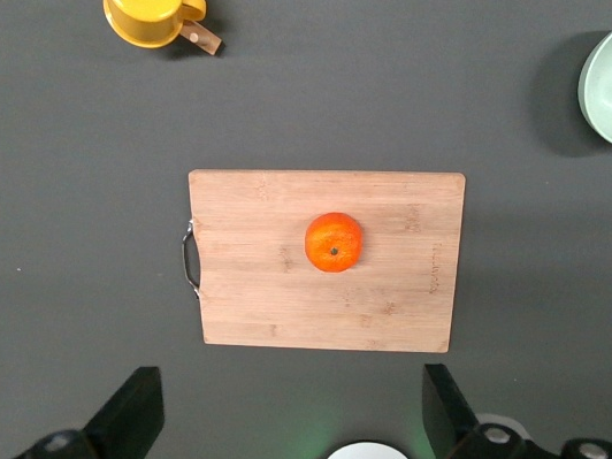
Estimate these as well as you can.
Input: Could you figure out which of the point at <268, 457> and the point at <116, 157> is farther away?
Output: The point at <268, 457>
Input: Say which is nearer to the lens: the point at <417, 449> or the point at <337, 244>.
Output: The point at <337, 244>
Input: Guess how far the point at <535, 14> is from the lens.
Output: About 46.4 centimeters
Input: I want to know how far the point at <337, 244> is from the point at <128, 196>.
Output: About 27.7 centimeters
Input: Tell me how far into the scene the point at <128, 196> sits, measured from the camera.
Output: About 57.0 centimeters
Input: In this picture, how far from the camera is the point at <201, 79>?
Output: About 51.9 centimeters
Input: How far are the point at <417, 449> and the point at <116, 157> from each other?
Output: About 57.7 centimeters
